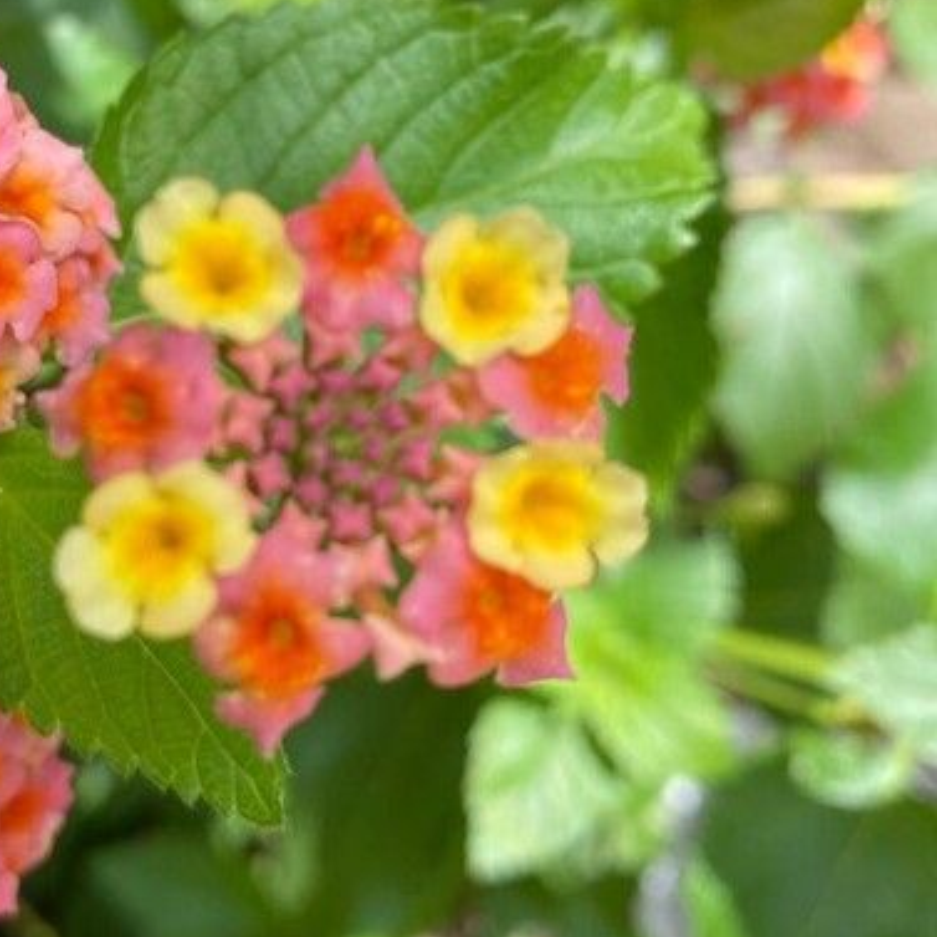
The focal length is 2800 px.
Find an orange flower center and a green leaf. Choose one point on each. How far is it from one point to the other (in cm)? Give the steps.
Orange flower center: pixel (279, 642), depth ≈ 12.3 cm
Green leaf: pixel (423, 123), depth ≈ 14.2 cm
Offset in the image plane ≈ 2.6 cm
Depth offset = 14.2 - 12.3 = 1.9 cm
Total distance = √(offset in the image plane² + depth offset²) = √(2.6² + 1.9²) = 3.2 cm
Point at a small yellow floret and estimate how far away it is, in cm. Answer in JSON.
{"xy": [152, 553], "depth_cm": 12.1}
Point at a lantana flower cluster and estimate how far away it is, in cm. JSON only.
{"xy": [346, 443], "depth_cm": 13.0}
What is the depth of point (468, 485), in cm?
12.8
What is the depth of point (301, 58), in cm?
14.1
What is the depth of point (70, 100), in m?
0.184
